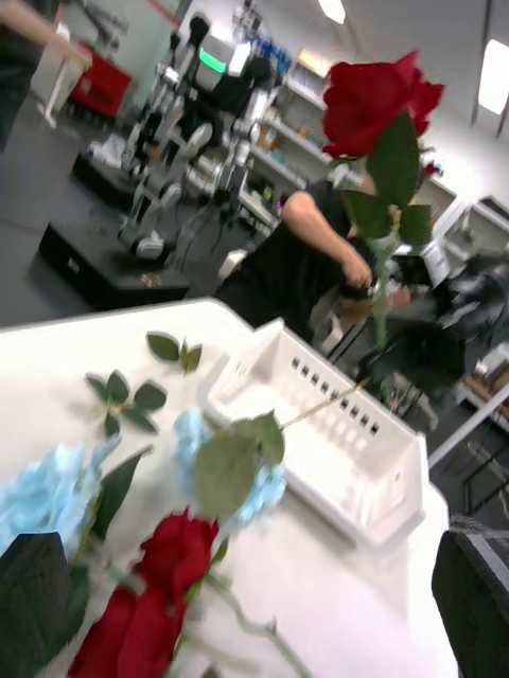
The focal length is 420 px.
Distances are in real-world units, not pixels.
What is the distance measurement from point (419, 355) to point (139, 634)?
342 mm

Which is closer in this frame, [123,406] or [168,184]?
[123,406]

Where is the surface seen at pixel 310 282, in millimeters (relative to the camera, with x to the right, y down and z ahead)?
(222, -219, 1599)

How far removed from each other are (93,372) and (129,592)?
0.326 meters

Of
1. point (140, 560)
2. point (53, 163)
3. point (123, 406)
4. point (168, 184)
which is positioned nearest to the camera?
point (140, 560)

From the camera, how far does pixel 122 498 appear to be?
37.7 centimetres

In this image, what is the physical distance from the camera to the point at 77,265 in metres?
2.133

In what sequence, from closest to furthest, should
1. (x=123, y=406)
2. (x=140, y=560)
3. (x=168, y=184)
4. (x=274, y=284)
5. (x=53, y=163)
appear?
(x=140, y=560) → (x=123, y=406) → (x=274, y=284) → (x=168, y=184) → (x=53, y=163)

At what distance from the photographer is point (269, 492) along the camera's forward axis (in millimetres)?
516

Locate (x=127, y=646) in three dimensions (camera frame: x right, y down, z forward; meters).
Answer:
(-0.083, 0.207, 0.276)

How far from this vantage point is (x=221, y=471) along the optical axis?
1.543 ft

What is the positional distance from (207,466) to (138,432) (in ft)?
0.404

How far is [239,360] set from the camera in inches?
26.90

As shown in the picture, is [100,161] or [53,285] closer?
[53,285]

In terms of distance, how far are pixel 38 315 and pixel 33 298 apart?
0.405 feet

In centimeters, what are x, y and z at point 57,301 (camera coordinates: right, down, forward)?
(-93.9, -18.4, 200.2)

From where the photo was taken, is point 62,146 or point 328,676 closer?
point 328,676

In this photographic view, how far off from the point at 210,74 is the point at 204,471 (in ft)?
6.960

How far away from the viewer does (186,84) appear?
82.27 inches

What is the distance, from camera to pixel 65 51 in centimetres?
69.2

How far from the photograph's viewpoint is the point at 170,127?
2.194m

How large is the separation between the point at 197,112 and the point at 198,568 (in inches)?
85.87

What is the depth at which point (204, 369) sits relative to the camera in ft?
2.506
